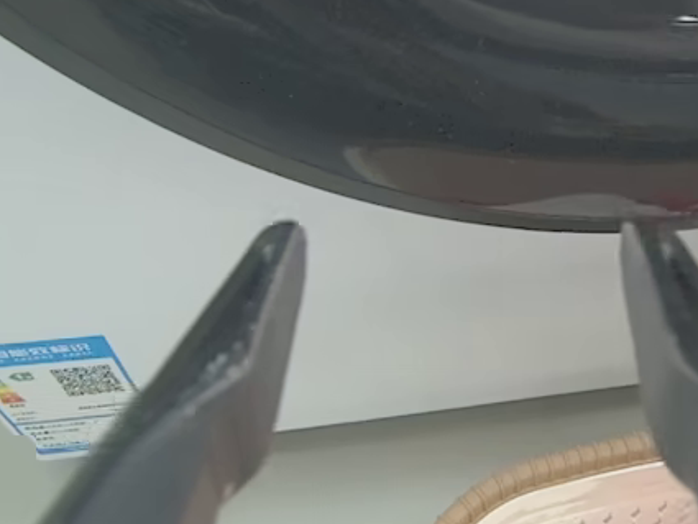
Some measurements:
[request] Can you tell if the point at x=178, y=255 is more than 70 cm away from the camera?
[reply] no
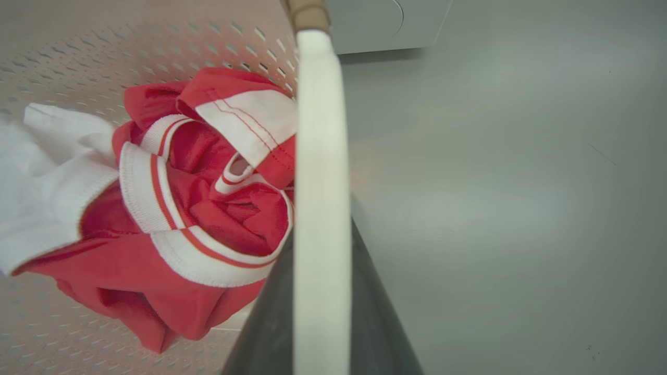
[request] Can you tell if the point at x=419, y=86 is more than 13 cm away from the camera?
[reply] yes
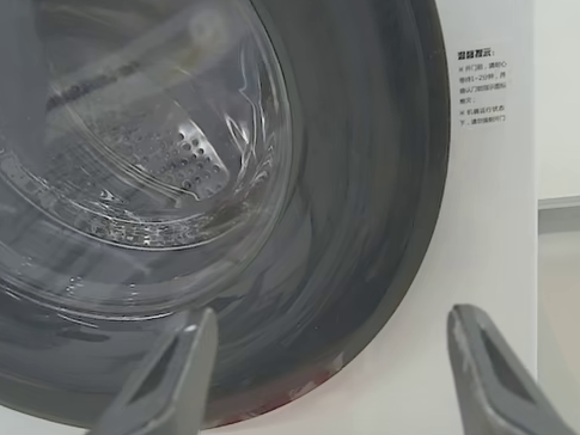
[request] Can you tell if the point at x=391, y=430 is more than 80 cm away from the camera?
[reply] no
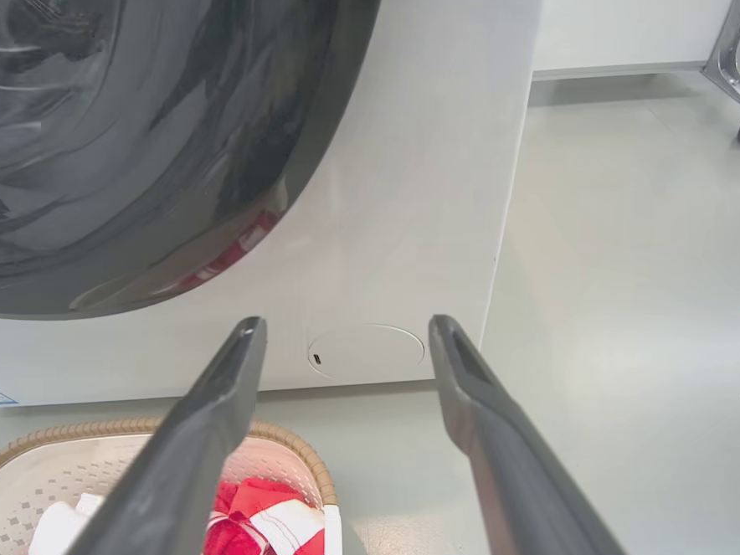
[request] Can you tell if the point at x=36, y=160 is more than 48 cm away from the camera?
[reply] no
